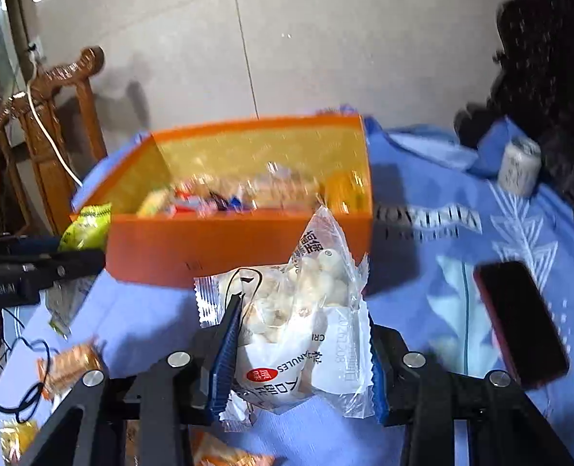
The spot at pixel (x=380, y=303) or the spot at pixel (x=492, y=144): which one is nearer the camera? Answer: spot at pixel (x=380, y=303)
What's the depth to the spot at pixel (x=120, y=67), in inches? Answer: 21.4
Which one is closer up, the spot at pixel (x=379, y=49) or the spot at pixel (x=172, y=304)? Answer: spot at pixel (x=172, y=304)
What depth does the camera see the spot at pixel (x=486, y=386) at, in inches? Answer: 2.4
What's the depth of the spot at pixel (x=206, y=433) in this frame, in inches? Answer: 8.2
